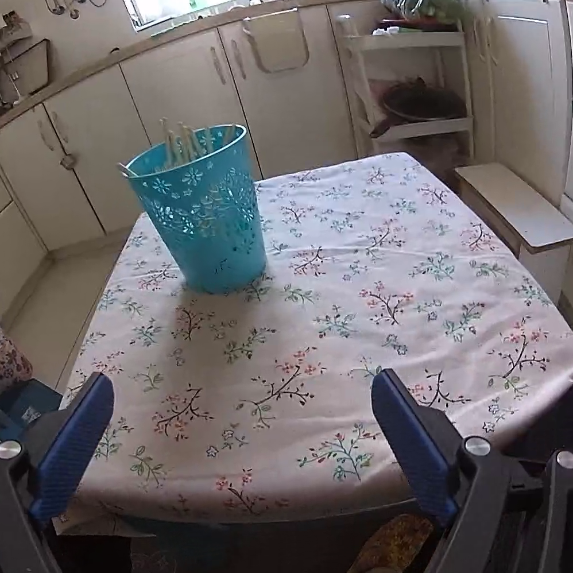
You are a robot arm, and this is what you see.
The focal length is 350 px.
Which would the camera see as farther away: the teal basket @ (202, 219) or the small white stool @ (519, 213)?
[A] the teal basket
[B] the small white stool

B

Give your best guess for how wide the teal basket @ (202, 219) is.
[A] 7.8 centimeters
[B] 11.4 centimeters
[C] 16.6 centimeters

B

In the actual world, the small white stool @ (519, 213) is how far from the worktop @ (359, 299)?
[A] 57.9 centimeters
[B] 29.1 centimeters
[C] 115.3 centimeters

A

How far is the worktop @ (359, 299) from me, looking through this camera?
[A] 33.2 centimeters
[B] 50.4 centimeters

A

